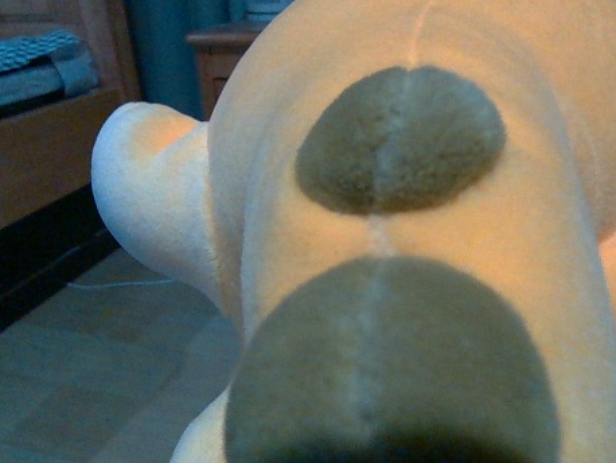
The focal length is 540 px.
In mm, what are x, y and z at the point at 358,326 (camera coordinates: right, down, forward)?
(6, 11, 64)

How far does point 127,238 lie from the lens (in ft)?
0.430

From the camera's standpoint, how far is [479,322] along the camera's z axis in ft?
0.208

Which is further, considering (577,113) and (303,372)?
(577,113)

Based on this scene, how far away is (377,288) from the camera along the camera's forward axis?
66mm

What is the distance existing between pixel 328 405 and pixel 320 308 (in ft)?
0.042

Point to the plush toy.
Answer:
(435, 237)

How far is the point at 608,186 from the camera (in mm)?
95

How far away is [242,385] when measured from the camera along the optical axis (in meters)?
0.072

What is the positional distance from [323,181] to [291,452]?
33mm

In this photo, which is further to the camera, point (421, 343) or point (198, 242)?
point (198, 242)

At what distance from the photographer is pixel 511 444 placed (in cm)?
5.7

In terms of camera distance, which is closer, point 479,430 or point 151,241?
point 479,430

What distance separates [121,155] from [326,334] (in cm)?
8.8

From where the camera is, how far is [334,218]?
71 mm

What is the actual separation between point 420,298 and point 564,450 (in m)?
0.024

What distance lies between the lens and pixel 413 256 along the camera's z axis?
0.068m

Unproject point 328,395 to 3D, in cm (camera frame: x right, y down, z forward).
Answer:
(0.2, 1.9, 6.1)
